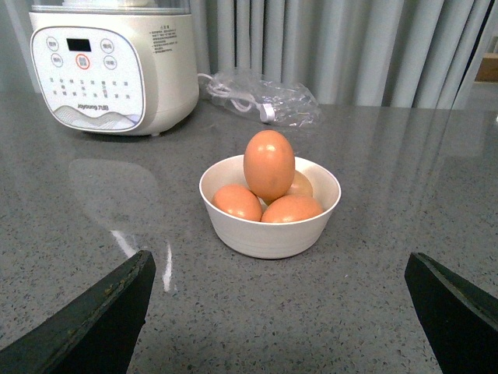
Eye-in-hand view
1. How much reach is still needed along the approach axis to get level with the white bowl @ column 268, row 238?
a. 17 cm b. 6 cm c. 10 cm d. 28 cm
c.
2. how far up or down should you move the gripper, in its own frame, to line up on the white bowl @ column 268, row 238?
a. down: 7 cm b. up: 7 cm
a.
